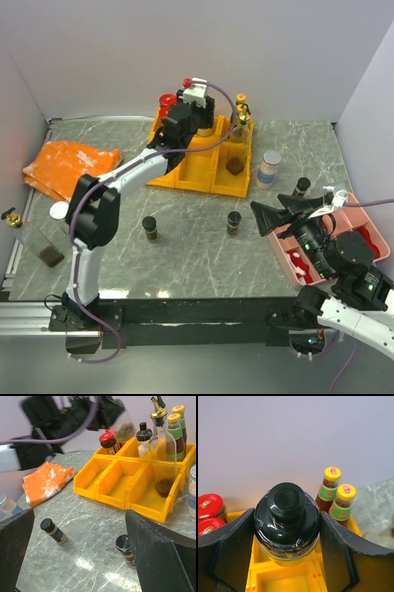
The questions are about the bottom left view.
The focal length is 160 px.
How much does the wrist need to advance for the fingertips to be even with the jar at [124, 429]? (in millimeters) 346 millimeters.
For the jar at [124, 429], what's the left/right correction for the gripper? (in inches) 4.5 inches to the right.
